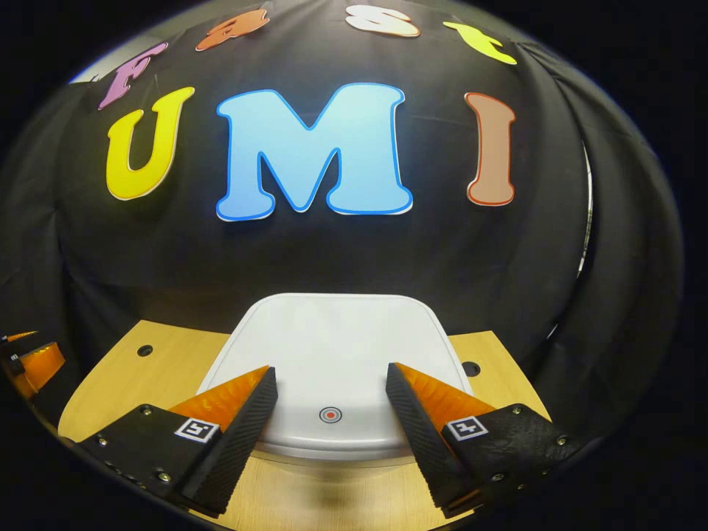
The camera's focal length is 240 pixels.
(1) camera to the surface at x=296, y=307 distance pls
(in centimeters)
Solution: 25.0 cm
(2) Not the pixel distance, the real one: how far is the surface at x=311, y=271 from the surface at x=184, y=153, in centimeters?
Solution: 38.7 cm
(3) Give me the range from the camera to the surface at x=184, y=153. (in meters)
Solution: 0.320 m
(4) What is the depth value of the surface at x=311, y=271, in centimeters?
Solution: 45.1 cm
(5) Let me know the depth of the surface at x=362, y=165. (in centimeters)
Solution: 35.4 cm
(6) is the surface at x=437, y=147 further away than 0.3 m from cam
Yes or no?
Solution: Yes
